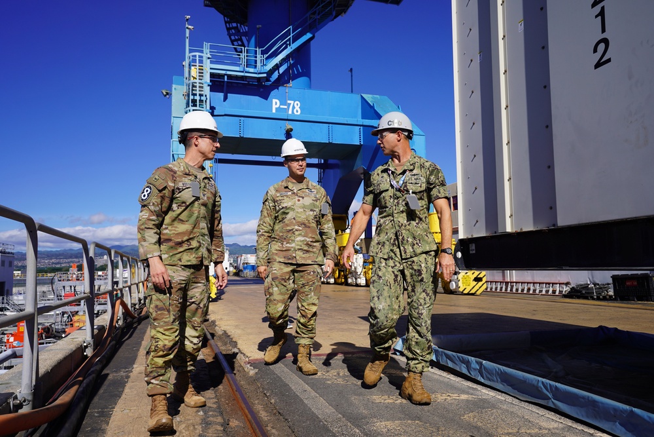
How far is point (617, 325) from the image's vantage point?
7.25m

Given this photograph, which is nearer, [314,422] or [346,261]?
[314,422]

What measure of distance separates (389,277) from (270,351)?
1.61 m

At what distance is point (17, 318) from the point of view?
2723 mm

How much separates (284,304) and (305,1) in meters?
20.2

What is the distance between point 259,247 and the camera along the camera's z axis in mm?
4398

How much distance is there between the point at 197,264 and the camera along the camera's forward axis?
319 centimetres

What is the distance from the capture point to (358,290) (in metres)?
18.8

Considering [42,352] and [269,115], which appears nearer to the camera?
[42,352]

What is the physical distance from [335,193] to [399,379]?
1881cm

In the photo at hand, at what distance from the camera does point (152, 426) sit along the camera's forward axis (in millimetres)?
2666

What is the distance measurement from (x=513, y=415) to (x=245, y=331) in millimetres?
4281

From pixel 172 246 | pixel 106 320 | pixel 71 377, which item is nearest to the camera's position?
pixel 172 246

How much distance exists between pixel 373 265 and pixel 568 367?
6.36 feet

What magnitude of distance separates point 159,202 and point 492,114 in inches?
108

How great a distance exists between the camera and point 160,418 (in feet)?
8.90

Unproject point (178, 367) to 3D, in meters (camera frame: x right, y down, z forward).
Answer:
(-1.04, 1.04, 3.26)

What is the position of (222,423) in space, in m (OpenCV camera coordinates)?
(-0.66, 1.29, 2.94)

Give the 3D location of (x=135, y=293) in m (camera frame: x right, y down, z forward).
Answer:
(-4.66, 1.82, 11.40)

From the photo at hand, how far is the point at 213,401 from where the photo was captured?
3424 mm

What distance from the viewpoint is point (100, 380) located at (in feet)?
13.3

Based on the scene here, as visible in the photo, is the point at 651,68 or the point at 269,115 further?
the point at 269,115

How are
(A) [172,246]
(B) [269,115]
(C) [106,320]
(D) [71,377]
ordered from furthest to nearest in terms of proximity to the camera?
(B) [269,115]
(C) [106,320]
(D) [71,377]
(A) [172,246]
